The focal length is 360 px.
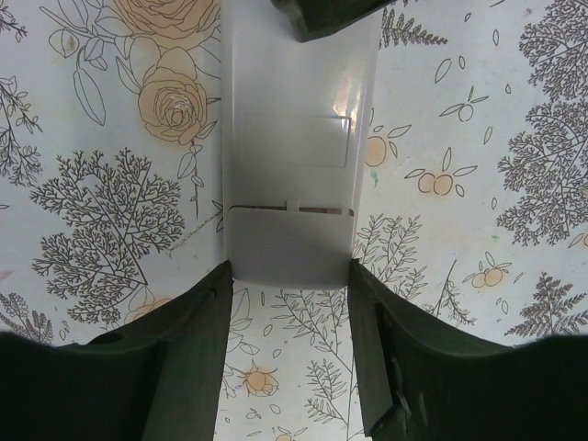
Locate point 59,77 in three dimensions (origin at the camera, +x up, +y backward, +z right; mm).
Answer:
(54, -130, -86)

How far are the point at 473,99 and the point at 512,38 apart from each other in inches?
1.02

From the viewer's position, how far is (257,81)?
125mm

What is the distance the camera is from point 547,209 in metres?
0.172

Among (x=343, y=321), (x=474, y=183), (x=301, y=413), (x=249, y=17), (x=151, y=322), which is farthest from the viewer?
(x=301, y=413)

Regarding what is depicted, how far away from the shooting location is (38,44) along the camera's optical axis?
0.413ft

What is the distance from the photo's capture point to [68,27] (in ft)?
0.410

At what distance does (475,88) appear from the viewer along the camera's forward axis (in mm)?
147

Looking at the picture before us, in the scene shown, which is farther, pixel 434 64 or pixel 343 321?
pixel 343 321

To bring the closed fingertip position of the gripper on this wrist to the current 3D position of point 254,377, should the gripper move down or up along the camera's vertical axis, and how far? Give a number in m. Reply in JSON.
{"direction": "down", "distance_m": 0.062}

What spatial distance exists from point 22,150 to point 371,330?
0.145 m

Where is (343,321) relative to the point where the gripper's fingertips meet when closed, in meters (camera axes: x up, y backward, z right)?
(-0.030, -0.034, 0.026)

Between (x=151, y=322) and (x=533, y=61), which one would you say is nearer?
(x=151, y=322)

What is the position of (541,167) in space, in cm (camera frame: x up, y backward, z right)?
(2.6, -16.4, 11.3)

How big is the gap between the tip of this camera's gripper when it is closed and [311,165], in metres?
0.044

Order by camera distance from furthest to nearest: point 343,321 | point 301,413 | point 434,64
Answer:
point 301,413 → point 343,321 → point 434,64

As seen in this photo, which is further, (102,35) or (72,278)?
(72,278)

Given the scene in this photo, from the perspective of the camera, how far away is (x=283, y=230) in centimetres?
14.1

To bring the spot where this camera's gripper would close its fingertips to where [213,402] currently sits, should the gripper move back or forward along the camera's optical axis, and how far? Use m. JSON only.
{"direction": "back", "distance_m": 0.044}

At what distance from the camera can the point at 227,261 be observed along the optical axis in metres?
0.146

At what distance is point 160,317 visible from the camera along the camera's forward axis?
0.290 ft

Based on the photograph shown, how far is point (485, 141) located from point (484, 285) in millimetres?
75

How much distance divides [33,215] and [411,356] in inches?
6.13

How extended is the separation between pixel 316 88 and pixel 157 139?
0.065 meters

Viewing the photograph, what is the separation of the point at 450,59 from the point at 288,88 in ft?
0.226

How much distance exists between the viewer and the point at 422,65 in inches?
5.59

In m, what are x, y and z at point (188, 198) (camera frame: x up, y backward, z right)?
(0.011, -0.152, -0.044)
